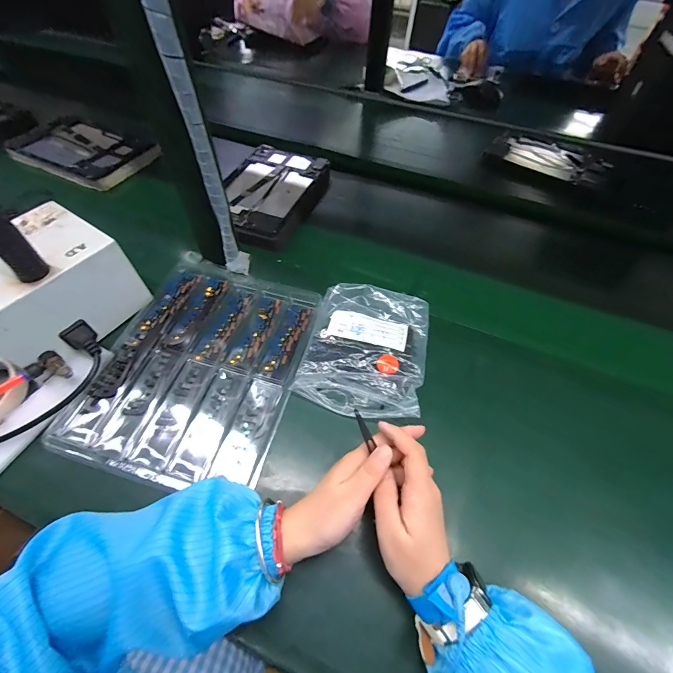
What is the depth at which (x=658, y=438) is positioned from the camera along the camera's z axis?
18.07 inches

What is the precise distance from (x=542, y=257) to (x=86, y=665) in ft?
4.086

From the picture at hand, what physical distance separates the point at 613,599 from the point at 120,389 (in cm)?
65.0

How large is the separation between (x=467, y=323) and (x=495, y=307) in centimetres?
6.0

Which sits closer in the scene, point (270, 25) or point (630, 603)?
point (630, 603)

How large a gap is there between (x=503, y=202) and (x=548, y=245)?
0.206 m

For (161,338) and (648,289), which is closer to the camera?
(161,338)

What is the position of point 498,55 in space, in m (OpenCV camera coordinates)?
(0.537, -0.935, 1.097)

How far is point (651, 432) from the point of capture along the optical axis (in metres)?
0.467

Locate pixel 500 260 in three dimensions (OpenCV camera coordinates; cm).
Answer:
(53.0, -24.4, 106.5)

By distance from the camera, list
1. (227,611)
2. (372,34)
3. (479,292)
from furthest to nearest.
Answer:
(372,34) → (479,292) → (227,611)

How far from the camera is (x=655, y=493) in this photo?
0.431 meters

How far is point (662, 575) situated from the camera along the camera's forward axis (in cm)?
39.0

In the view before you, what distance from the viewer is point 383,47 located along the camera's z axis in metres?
0.803

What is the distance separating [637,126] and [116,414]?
1140 millimetres

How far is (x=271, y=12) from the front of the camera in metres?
1.159

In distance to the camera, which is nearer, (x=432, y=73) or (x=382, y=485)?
(x=382, y=485)

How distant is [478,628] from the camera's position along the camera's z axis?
0.770 feet

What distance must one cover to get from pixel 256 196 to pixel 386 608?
0.585 metres

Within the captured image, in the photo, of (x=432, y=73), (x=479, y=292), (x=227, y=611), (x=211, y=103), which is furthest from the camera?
(x=211, y=103)

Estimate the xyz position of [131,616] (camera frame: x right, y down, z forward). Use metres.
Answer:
(-0.141, 0.192, 0.226)

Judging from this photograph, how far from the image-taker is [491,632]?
0.771 feet

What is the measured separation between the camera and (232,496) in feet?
0.897
